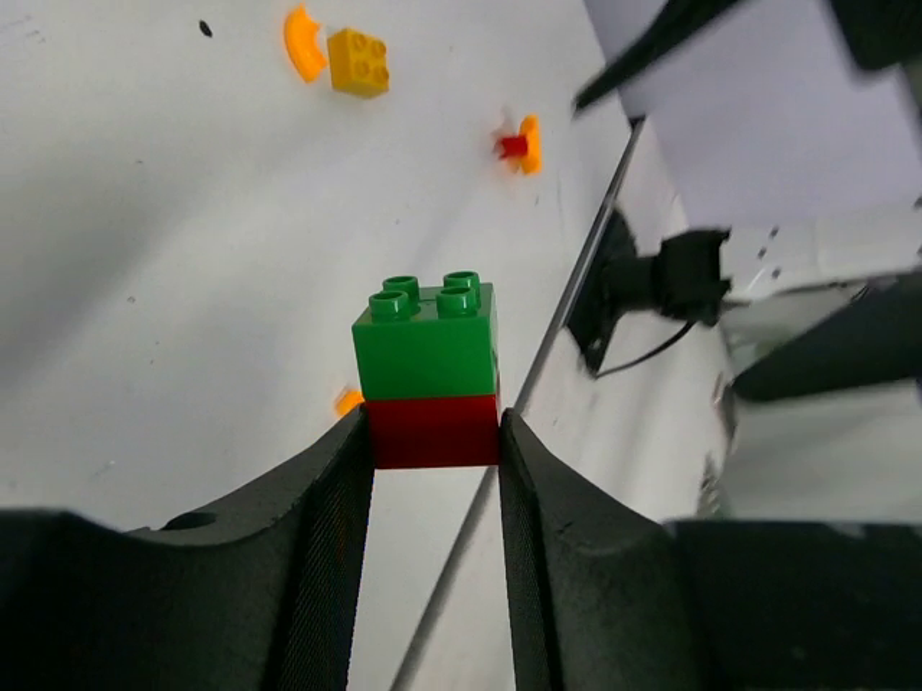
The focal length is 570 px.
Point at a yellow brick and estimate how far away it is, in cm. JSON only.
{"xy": [356, 53], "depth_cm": 34.3}
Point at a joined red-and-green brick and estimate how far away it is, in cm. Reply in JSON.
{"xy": [424, 341], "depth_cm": 12.8}
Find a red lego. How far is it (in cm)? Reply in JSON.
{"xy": [418, 432], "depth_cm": 13.6}
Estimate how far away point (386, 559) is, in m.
0.373
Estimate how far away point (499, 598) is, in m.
0.464
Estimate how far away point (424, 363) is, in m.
0.130
